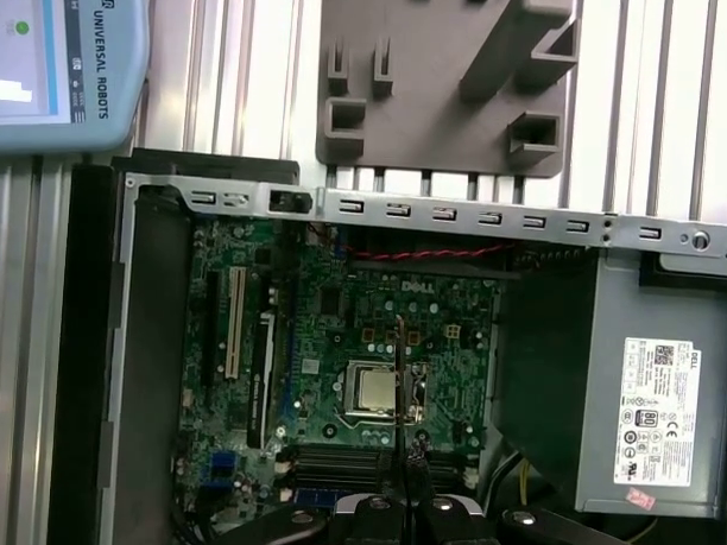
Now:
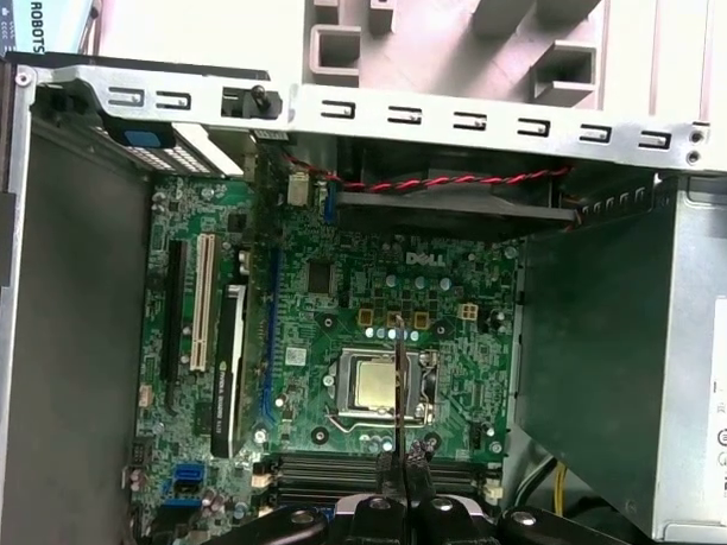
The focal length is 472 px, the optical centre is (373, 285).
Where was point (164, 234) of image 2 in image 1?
[202, 265]
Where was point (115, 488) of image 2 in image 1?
[165, 472]
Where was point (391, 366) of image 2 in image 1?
[389, 375]
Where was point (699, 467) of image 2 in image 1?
[610, 458]
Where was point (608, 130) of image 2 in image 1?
[544, 219]
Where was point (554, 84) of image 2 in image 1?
[524, 146]
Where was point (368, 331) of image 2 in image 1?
[370, 347]
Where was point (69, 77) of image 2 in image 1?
[163, 183]
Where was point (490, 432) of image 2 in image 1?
[469, 429]
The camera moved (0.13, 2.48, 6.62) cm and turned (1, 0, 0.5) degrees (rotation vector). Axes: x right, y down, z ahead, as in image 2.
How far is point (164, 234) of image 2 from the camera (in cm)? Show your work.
Match in image 1: (202, 265)
Lens distortion: small
With the camera's turn undone = (202, 265) rotated by (-1, 0, -0.5) degrees = (202, 275)
Shift in y = 275 - 234 = 41 px
Pixels from centre = 275 - 285 = -10 px
Depth = (focal length * move down - pixels from centre * move ahead) / shift = (472 * 2.48 - (-10) * 6.62) / 41 = (1170.56 - (-66.2)) / 41 = 1236.76 / 41 = 30.2 cm
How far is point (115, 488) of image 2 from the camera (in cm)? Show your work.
Match in image 1: (165, 472)
Lens distortion: small
With the camera's turn undone = (165, 472) rotated by (-1, 0, -0.5) degrees = (165, 483)
Shift in x = 165 - 115 = 50 px
Pixels from centre = 165 - 373 = -208 px
Depth = (focal length * move right - pixels from centre * move ahead) / shift = (472 * 0.13 - (-208) * 6.62) / 50 = (61.36 - (-1376.96)) / 50 = 1438.32 / 50 = 28.8 cm
